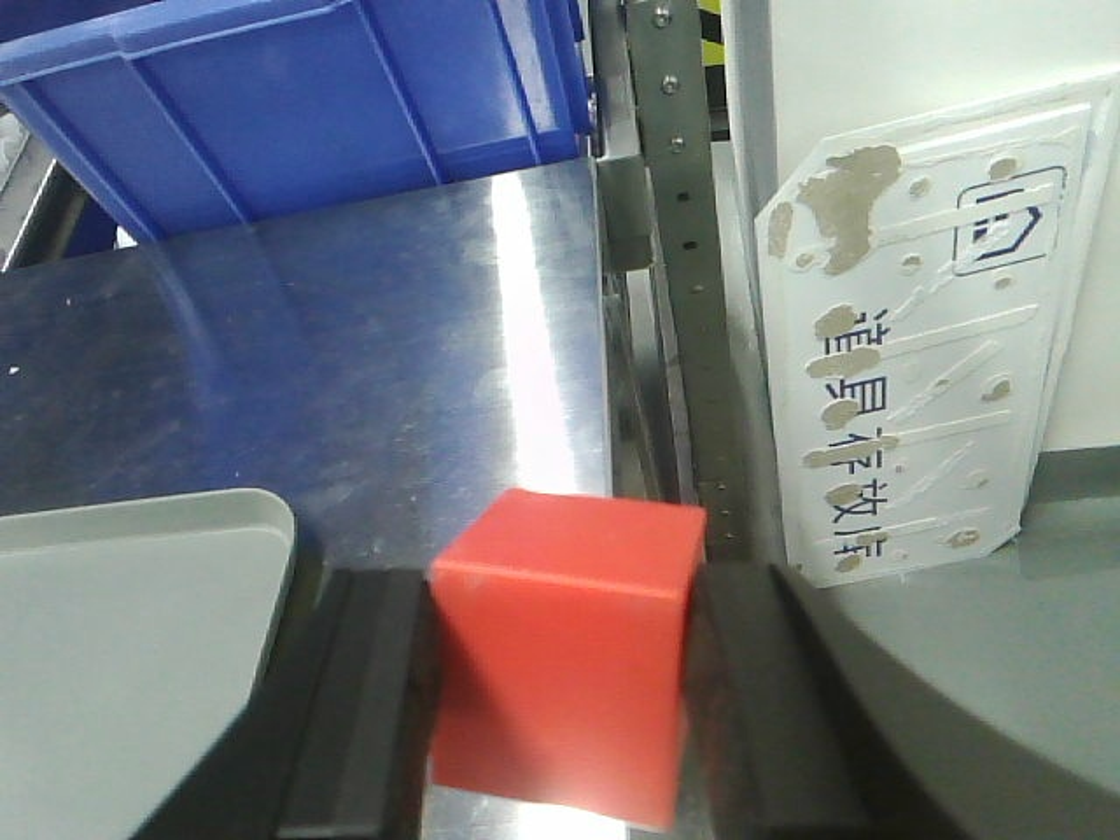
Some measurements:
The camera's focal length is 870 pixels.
[request] How wide is the red block, so I know how far to open the claw?
[reply] 3.1 cm
